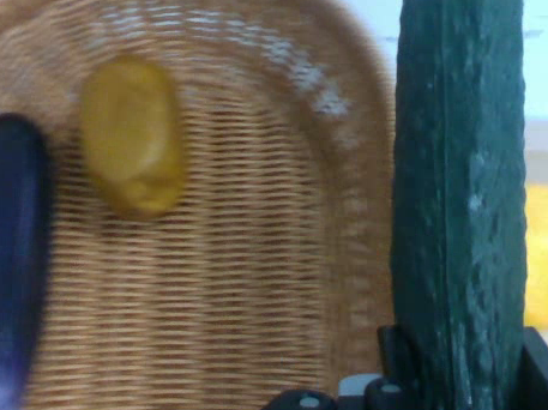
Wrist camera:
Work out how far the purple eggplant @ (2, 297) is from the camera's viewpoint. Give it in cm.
~36.1 centimeters.
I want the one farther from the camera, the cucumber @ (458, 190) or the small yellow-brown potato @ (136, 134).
The small yellow-brown potato.
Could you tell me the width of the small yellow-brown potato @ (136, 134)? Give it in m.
~0.052 meters.
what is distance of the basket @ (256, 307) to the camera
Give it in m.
~0.391 meters.
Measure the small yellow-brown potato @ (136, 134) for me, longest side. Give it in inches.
~3.4 inches.
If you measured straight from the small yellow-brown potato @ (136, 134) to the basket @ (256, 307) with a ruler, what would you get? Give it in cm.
~10.9 centimeters.
